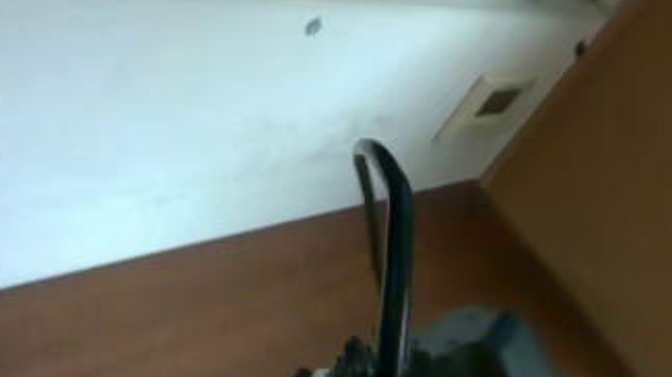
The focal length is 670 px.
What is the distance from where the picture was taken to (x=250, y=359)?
29.58 inches

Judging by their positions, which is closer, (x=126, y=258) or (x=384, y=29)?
(x=384, y=29)

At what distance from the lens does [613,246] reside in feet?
3.292

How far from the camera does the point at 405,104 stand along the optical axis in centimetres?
83.6

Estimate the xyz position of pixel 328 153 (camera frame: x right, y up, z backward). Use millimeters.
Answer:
(-7, 44, -831)

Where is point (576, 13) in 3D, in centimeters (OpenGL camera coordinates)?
(33.3, 24.3, -88.7)

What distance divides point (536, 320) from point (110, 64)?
2.404 feet

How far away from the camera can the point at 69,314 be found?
696 millimetres

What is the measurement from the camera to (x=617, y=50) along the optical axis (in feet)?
3.142

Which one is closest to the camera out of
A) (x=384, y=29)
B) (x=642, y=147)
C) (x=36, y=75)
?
(x=36, y=75)

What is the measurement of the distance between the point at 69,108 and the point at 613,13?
0.767 m

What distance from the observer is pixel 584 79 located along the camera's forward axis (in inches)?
39.52

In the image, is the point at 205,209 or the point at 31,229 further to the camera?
the point at 205,209

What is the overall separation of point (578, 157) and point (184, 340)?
651 millimetres

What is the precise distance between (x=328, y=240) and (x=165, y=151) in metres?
0.330

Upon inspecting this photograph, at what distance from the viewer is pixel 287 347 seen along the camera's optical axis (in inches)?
30.81

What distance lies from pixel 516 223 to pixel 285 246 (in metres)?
0.450

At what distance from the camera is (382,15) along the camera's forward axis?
665mm

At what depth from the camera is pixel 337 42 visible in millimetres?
662

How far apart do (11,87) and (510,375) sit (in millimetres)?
396

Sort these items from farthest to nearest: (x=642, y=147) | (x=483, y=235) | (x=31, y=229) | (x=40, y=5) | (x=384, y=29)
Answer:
(x=483, y=235) → (x=642, y=147) → (x=384, y=29) → (x=31, y=229) → (x=40, y=5)

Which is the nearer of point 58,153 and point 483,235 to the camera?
point 58,153

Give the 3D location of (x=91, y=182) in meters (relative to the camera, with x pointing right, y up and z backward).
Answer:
(-0.219, 0.007, -0.630)
